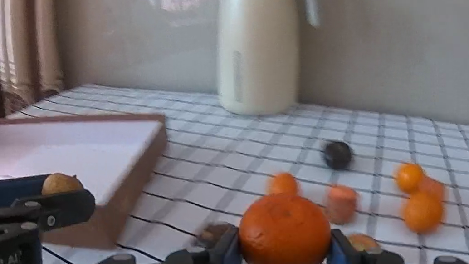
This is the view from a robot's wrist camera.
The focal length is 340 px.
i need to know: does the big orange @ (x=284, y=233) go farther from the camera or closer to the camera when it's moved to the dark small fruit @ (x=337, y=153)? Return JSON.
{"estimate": "farther"}
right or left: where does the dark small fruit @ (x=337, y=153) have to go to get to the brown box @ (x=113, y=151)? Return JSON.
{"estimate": "left"}
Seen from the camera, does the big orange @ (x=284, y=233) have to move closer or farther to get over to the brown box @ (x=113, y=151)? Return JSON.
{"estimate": "farther"}
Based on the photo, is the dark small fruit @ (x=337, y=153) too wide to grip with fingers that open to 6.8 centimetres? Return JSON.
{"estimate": false}
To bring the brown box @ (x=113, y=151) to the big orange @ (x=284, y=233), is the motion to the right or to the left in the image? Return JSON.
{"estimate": "right"}
